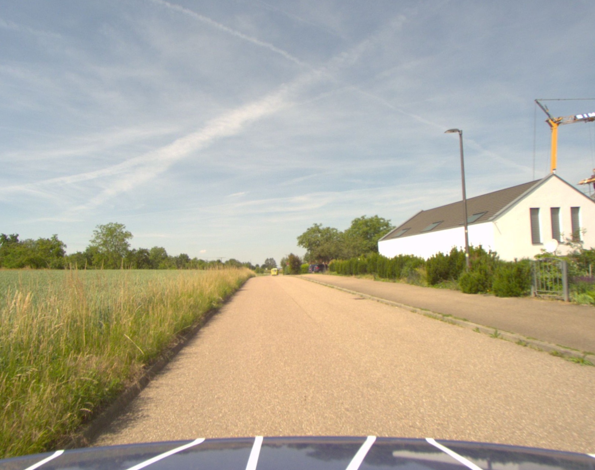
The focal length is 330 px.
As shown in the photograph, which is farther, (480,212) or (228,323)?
(480,212)

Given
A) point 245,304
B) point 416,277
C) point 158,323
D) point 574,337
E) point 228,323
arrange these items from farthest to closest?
point 416,277 → point 245,304 → point 228,323 → point 574,337 → point 158,323

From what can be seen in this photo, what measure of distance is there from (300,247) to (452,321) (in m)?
47.5

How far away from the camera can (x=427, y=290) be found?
51.6 feet

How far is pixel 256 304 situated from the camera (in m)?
13.6

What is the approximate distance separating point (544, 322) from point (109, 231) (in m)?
77.7

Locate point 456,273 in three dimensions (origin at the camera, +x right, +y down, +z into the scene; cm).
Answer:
(668, 172, 1507)

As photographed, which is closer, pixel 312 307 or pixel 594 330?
pixel 594 330

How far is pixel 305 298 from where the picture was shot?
16.3 metres

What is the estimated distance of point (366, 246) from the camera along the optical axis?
5216 centimetres

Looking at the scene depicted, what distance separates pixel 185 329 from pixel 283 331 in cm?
260

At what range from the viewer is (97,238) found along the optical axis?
2735 inches

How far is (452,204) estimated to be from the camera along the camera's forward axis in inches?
1239

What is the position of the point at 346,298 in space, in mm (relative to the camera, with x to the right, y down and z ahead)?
(2182, 3011, 15798)

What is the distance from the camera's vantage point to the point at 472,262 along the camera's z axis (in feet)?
43.2

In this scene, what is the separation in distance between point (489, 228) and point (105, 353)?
76.0 feet

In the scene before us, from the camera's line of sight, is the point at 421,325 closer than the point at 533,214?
Yes

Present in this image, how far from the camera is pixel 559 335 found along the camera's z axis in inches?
264

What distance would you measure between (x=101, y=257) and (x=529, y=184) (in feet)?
248

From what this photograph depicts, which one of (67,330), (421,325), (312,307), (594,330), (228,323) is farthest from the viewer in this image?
(312,307)

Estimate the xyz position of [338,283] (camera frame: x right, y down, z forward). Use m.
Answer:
(2.80, 3.60, 24.52)

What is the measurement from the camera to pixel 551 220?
23302 mm

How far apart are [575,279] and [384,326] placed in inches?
289
